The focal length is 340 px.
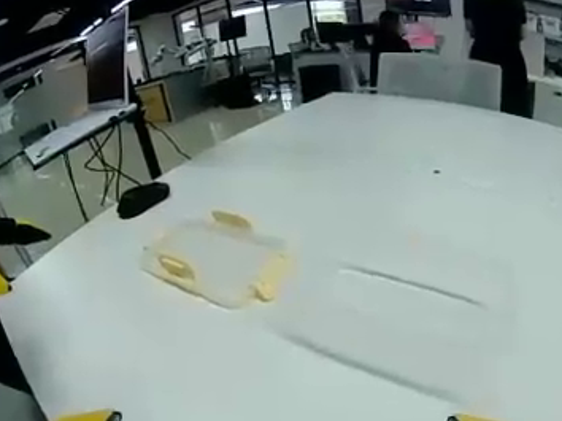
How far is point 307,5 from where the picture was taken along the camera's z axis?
4499 mm

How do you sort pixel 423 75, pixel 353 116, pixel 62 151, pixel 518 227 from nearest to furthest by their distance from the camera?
pixel 518 227 < pixel 62 151 < pixel 353 116 < pixel 423 75

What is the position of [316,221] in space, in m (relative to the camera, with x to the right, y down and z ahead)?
(0.046, 0.014, 0.427)

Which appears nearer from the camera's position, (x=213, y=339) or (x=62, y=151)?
(x=213, y=339)

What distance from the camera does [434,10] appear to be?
2404mm

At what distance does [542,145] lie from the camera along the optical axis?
0.611 m

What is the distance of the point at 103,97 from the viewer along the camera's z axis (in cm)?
73.1

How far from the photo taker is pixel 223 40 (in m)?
4.036

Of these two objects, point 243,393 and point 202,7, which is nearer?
point 243,393

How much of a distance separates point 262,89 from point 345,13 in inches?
69.24

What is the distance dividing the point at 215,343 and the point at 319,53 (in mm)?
4292

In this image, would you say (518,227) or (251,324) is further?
(518,227)

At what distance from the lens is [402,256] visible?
0.343 meters

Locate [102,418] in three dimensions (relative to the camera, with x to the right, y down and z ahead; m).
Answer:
(-0.057, 0.063, 0.079)

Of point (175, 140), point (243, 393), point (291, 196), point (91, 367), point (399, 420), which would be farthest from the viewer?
point (175, 140)

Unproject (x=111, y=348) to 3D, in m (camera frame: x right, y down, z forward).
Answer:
(-0.168, 0.132, 0.280)

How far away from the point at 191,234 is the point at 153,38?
569.8cm

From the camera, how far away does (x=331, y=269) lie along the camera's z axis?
1.122 ft

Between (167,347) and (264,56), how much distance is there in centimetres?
519.9

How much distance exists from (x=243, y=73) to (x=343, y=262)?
4.666 meters

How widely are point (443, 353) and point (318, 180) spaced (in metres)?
0.353

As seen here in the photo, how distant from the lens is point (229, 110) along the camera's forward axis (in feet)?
14.449

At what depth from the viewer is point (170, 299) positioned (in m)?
0.335
